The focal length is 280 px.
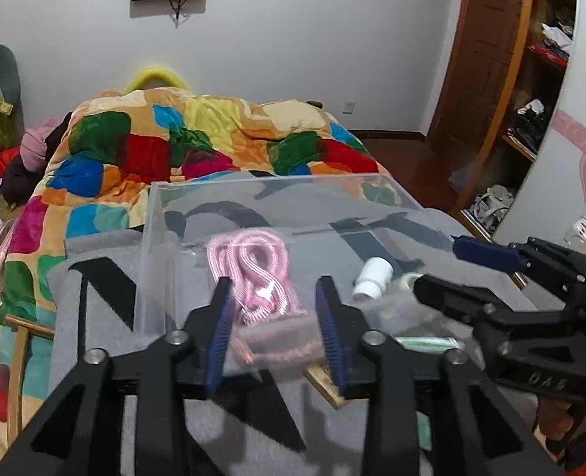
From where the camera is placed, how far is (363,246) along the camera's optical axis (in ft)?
1.04

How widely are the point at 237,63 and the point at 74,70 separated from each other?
961 millimetres

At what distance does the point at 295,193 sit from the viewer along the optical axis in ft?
0.92

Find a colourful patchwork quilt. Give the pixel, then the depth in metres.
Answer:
[195, 143], 0.679 metres

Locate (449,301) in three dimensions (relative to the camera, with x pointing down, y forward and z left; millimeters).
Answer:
(34, 124, -79)

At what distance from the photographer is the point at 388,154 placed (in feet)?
6.45

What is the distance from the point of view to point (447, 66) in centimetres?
173.5

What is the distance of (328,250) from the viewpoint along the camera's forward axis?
30.5 centimetres

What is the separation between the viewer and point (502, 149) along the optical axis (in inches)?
44.74

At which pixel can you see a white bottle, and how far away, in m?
[373,278], 0.240 m

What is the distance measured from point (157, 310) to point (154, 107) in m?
0.64

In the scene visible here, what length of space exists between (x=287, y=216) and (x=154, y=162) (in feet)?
1.47

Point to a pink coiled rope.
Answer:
(252,266)

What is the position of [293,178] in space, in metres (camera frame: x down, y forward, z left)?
(-0.058, 0.268, -0.001)

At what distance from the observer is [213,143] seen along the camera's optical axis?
28.18 inches

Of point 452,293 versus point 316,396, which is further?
point 316,396

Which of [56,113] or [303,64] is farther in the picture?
[303,64]

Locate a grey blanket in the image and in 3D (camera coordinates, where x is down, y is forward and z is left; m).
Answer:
(103, 275), at (0.041, 0.227, 0.183)

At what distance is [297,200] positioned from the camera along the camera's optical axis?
0.29 metres

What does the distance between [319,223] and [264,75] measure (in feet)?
4.96

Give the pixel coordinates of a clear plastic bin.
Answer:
(277, 189)

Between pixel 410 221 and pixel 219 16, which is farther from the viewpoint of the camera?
pixel 219 16
